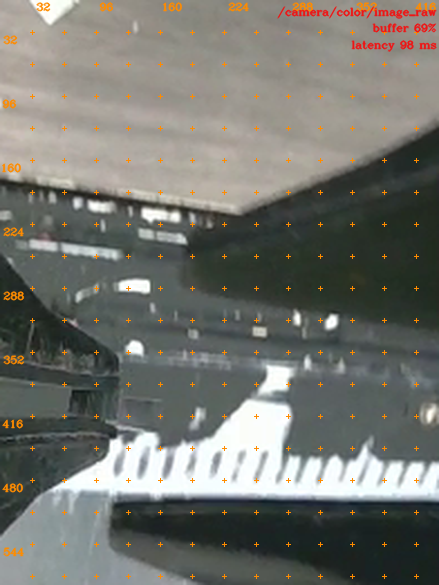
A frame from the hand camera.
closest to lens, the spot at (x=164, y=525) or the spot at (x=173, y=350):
The spot at (x=164, y=525)
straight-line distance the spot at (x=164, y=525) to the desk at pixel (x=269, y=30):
24 centimeters
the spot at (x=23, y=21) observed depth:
30 centimeters
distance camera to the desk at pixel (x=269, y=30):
33 centimeters
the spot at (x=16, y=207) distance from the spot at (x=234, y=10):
10 centimeters
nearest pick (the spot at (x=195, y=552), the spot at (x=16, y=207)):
The spot at (x=195, y=552)
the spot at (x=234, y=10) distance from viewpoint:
32 centimeters
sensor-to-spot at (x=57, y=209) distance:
33 centimeters
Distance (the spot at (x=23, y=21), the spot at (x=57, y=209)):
6 centimeters
